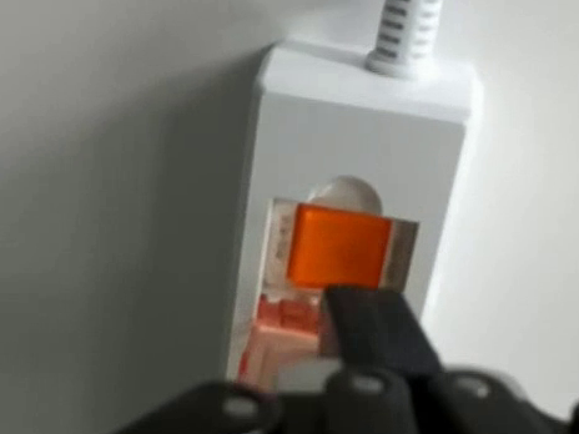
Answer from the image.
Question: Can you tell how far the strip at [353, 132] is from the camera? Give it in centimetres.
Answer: Approximately 20.0 cm.

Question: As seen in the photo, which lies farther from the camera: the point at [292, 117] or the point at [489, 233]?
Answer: The point at [489, 233].

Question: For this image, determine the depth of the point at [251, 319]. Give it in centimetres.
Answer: Approximately 22.2 cm.

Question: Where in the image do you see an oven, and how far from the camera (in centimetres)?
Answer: Not found.

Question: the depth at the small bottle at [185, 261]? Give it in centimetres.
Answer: Not in the image.

